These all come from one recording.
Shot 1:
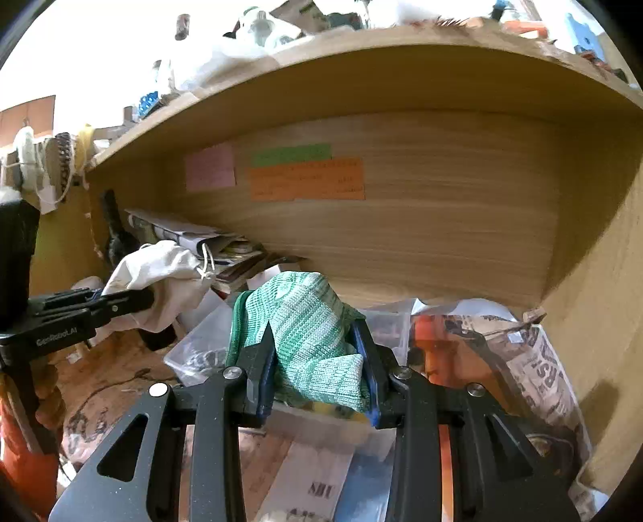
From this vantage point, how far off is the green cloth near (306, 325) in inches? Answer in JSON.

{"estimate_in": 4.0}

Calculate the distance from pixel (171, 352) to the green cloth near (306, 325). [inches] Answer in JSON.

{"estimate_in": 9.3}

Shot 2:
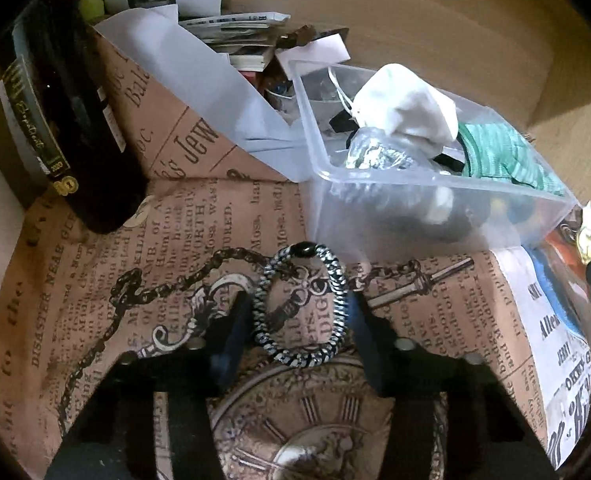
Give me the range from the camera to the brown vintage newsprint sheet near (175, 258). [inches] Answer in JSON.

{"estimate_in": 5.4}

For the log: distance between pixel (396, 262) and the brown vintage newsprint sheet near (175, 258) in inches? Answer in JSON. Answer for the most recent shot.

{"estimate_in": 5.5}

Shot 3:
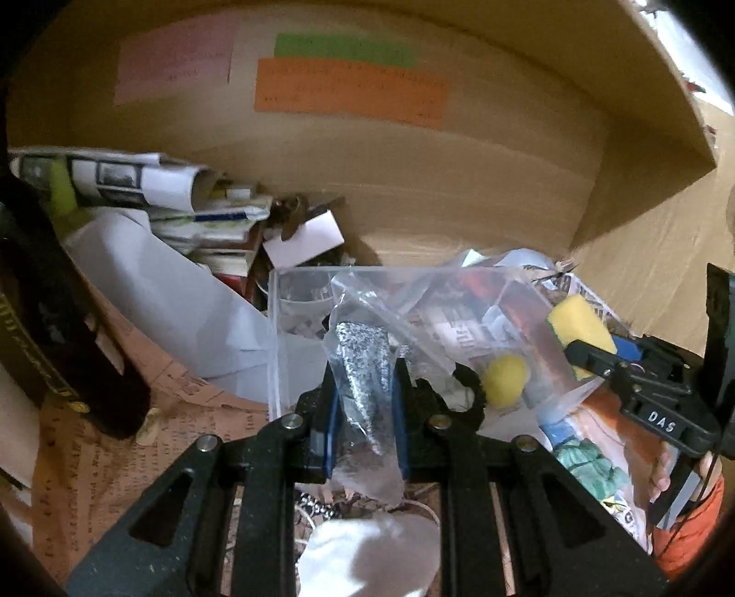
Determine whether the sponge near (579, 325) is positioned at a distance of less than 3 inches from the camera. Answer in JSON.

{"estimate": false}

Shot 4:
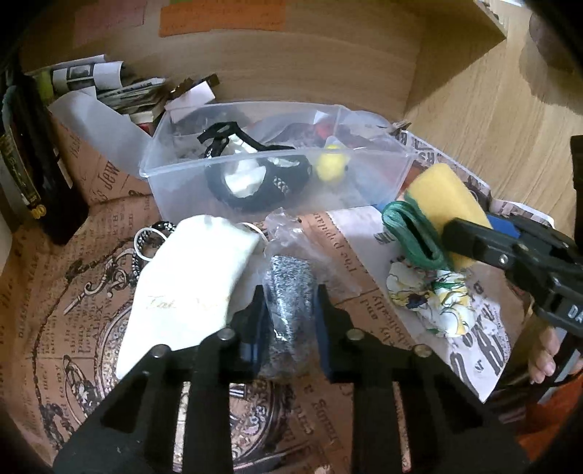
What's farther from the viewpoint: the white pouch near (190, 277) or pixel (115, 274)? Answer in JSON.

{"estimate": "pixel (115, 274)"}

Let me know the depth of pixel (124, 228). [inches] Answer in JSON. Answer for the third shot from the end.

{"estimate_in": 5.8}

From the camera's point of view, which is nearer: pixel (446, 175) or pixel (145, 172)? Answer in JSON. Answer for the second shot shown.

{"estimate": "pixel (446, 175)"}

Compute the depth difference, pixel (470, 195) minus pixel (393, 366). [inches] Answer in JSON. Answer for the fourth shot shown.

{"estimate_in": 1.6}

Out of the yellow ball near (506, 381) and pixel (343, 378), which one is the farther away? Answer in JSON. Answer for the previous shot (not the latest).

{"estimate": "yellow ball near (506, 381)"}

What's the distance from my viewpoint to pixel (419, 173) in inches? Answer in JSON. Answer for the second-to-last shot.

{"estimate_in": 12.2}

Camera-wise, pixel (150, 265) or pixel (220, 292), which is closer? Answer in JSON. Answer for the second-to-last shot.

{"estimate": "pixel (150, 265)"}

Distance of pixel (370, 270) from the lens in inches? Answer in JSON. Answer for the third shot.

{"estimate_in": 9.4}

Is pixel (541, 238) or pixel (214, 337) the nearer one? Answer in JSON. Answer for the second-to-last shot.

{"estimate": "pixel (214, 337)"}

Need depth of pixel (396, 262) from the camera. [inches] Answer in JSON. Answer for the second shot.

{"estimate_in": 5.6}

